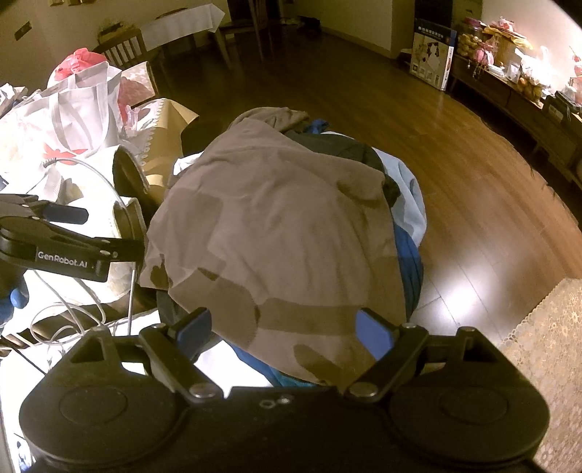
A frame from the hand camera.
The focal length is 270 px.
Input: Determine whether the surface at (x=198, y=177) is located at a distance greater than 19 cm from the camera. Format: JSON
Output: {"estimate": true}
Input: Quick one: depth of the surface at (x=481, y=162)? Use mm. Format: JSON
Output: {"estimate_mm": 1191}
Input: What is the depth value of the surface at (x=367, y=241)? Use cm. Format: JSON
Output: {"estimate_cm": 26.7}
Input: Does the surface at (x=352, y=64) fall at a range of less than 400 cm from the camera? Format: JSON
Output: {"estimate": true}
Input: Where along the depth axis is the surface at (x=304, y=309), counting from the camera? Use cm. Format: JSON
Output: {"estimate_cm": 23.8}
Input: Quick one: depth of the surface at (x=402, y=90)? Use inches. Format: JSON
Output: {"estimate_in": 64.8}
